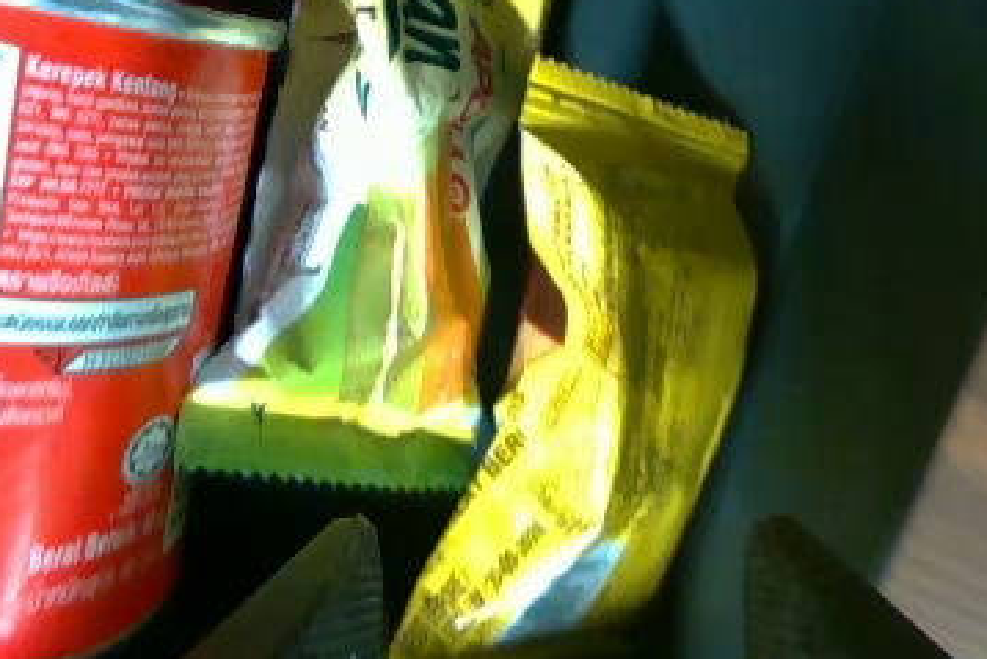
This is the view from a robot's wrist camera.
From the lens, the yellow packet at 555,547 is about 14.5 cm away.
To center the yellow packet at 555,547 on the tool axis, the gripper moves 0.1 cm right and 3.2 cm down.
